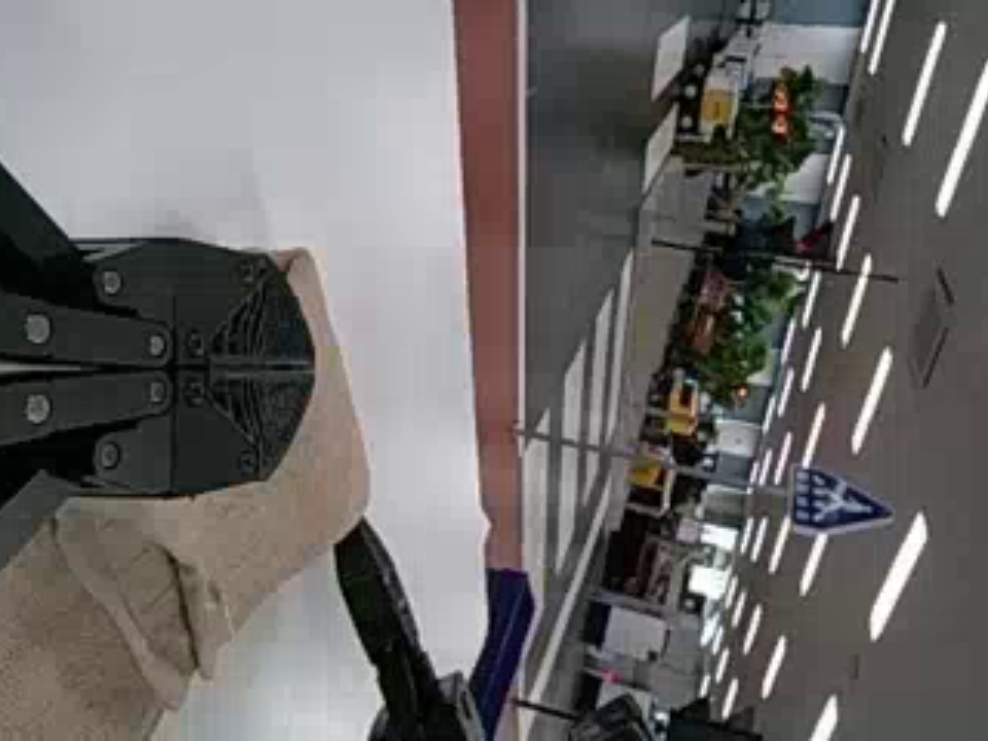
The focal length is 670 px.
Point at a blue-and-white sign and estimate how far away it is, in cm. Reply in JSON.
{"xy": [835, 510], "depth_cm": 326.5}
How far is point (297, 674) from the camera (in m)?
0.482
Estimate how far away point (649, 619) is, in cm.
827.1
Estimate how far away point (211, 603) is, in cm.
30.2
